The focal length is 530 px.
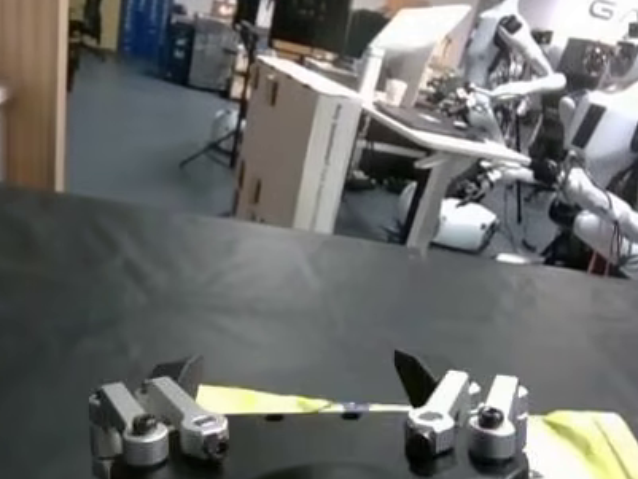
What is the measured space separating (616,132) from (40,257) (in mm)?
2046

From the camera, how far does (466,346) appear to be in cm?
48.3

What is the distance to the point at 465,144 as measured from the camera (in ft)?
5.029

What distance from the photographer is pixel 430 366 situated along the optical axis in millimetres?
218

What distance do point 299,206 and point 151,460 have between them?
1153 millimetres

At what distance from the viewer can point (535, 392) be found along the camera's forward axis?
44.2 centimetres

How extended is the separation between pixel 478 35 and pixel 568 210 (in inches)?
48.65

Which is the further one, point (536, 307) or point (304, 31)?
point (304, 31)

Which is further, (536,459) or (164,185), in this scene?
(164,185)

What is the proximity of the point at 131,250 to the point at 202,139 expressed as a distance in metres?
3.853

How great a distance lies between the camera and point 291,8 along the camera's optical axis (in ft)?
7.029

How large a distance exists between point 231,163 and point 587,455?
3534mm

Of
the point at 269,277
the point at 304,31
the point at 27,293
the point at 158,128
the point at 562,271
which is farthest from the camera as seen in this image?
the point at 158,128

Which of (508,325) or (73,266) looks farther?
(508,325)

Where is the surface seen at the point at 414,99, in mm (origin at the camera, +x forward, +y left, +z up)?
(2452, -435, 645)

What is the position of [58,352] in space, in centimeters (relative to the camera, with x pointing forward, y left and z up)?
(33.8, 17.6, -7.6)

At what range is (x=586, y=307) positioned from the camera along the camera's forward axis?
63.5 cm

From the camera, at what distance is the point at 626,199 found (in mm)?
1995

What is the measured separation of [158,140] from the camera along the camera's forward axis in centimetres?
381.6

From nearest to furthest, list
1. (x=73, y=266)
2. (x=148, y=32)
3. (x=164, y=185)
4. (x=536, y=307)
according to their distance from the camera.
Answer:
1. (x=73, y=266)
2. (x=536, y=307)
3. (x=164, y=185)
4. (x=148, y=32)

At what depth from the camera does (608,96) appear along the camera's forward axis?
2.020 meters

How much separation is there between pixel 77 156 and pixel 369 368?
10.190ft

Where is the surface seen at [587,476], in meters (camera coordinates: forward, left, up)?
(0.314, -0.156, -0.138)
